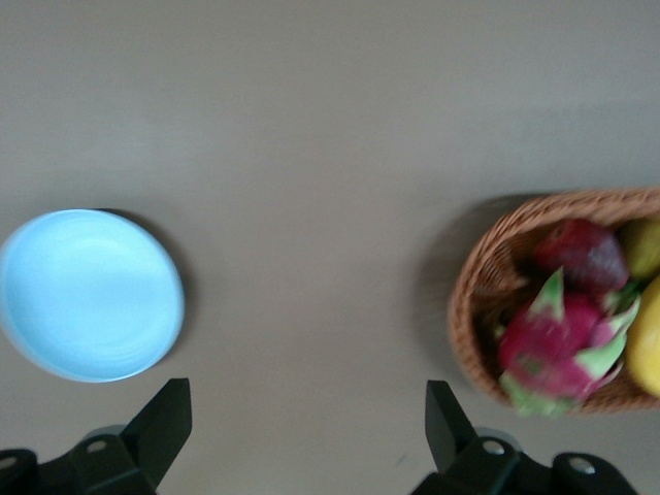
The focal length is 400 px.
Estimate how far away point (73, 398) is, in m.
0.480
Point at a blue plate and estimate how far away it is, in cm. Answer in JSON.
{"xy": [91, 294], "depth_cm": 45.2}
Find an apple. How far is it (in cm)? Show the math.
Position in the image: (584, 253)
Edge pixels: (568, 284), (605, 227)
Apparent size = sqrt((605 - 568)**2 + (284 - 227)**2) = 68 px
True size ~ 6.8 cm
Distance from the camera = focal length * true size / apparent size = 400 * 6.8 / 68 = 40.0 cm
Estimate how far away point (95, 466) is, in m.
0.095
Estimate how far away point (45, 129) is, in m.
0.419
